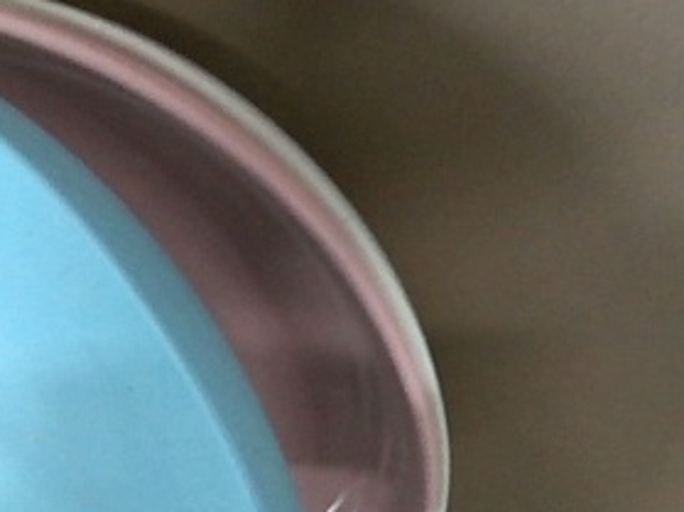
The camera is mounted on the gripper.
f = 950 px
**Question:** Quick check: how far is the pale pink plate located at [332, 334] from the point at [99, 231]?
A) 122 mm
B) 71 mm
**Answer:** B) 71 mm

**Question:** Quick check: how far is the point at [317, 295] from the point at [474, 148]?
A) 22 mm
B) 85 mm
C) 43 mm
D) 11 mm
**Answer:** C) 43 mm

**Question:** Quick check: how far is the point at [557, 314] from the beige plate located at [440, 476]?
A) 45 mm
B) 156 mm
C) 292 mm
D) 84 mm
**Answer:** A) 45 mm

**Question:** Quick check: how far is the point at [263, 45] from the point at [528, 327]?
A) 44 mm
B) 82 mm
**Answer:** B) 82 mm

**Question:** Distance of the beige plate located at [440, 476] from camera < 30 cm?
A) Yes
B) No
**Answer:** A) Yes

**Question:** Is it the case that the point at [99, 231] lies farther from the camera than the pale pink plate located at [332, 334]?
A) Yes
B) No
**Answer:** B) No

